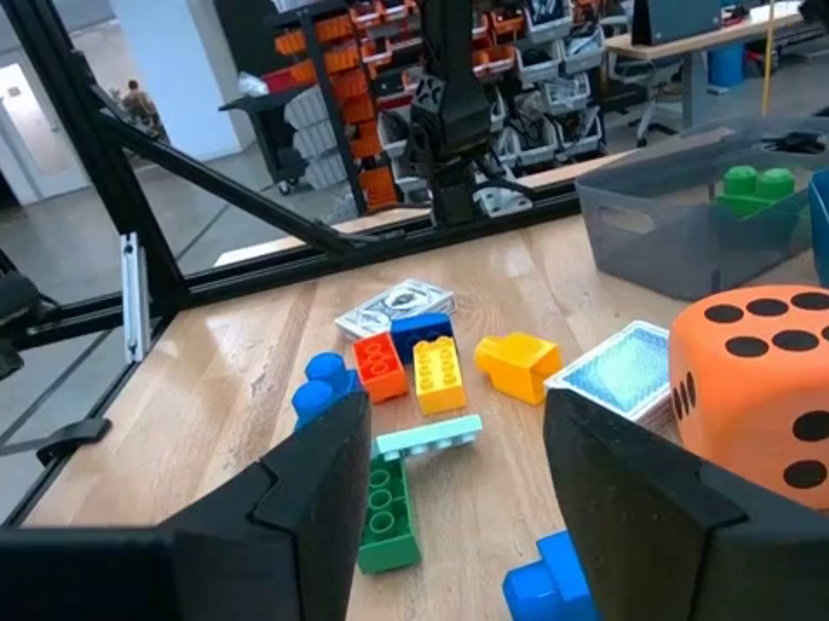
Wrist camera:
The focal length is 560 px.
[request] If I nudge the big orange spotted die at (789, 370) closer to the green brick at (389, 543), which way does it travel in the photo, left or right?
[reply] left
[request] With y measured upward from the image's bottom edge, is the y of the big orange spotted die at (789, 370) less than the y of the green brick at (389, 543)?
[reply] no
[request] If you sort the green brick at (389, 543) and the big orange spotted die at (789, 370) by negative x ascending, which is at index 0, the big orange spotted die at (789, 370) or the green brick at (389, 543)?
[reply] the big orange spotted die
